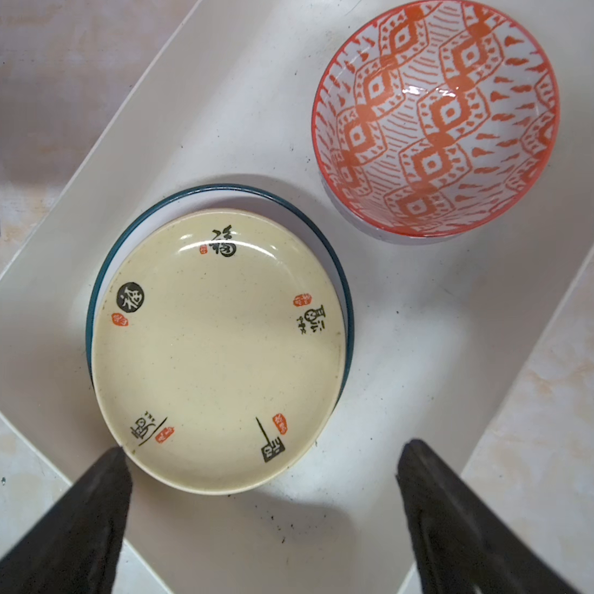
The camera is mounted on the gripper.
the cream plate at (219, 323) lateral position vs fingertips ... left: 2.7 cm
the cream plastic bin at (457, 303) side relative to gripper (left/right) ... right
forward gap from the jaw tips along the gripper's pointing direction to the cream plastic bin ... 14.5 cm
axial distance tip to the cream plate ... 12.4 cm
